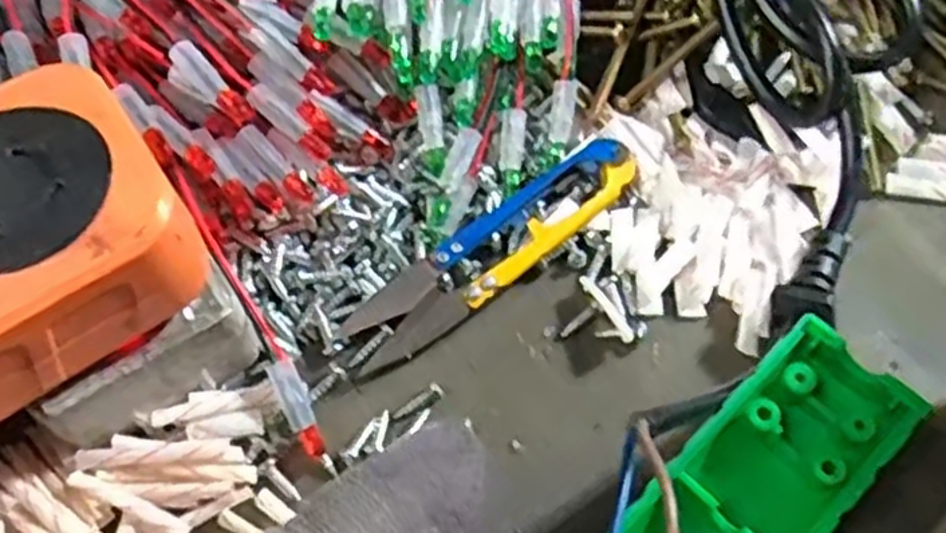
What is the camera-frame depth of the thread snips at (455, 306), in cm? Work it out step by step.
Edges: (357, 376), (636, 161)
Physical size parallel to the image plane ≈ 10.0 cm
Apparent size = √((636 - 357)² + (376 - 161)²) = 352 px
Focal length ≈ 870 px
Depth = focal length · physical size / apparent size = 870 · 10.0 / 352 = 24.7 cm
